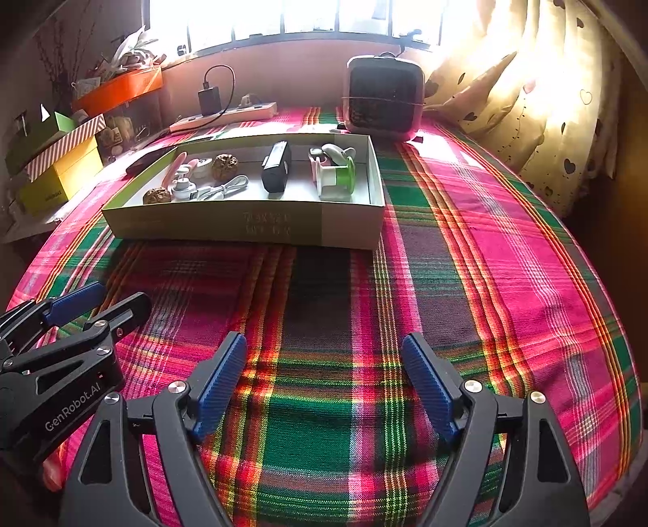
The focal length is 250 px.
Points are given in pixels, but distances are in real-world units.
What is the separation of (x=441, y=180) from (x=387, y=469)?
0.28 m

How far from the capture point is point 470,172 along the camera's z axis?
0.27 m

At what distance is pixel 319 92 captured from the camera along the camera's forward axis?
52.8 cm

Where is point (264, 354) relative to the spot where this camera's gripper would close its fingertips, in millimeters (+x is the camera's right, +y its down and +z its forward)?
(-30, 5, -11)

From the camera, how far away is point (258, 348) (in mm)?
121

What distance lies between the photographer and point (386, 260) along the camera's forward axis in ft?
0.53

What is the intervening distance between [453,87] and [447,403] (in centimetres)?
67.8

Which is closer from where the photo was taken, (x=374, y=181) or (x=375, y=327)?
(x=375, y=327)

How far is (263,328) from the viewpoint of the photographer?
0.13 m

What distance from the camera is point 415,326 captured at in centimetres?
12.8

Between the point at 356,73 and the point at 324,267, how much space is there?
30.2cm

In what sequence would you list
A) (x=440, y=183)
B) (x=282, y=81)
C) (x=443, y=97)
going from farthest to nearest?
(x=282, y=81), (x=443, y=97), (x=440, y=183)

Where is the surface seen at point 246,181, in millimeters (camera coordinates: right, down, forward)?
(-75, -90, 227)

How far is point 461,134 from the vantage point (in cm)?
42.7

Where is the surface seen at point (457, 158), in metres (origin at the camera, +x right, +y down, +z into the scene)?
(0.204, -0.171, 0.307)

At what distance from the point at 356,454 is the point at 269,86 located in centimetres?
73.2

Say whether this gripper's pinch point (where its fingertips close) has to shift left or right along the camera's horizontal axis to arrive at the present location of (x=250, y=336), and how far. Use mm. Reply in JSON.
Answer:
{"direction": "left", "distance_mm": 39}

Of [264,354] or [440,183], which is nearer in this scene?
[264,354]

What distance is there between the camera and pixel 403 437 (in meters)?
0.09

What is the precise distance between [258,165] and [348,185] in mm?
123

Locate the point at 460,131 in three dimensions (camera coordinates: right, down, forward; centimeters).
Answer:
(32.0, -32.4, 44.6)

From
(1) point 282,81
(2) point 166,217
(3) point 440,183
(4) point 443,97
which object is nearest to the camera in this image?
(2) point 166,217

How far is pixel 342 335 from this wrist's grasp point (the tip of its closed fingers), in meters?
0.01

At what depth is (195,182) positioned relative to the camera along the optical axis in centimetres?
24.3

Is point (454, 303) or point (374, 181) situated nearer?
point (454, 303)

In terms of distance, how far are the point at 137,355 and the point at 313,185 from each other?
201 mm

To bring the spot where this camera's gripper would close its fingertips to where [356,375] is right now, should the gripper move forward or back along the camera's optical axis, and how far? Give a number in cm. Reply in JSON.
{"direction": "back", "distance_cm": 1.8}
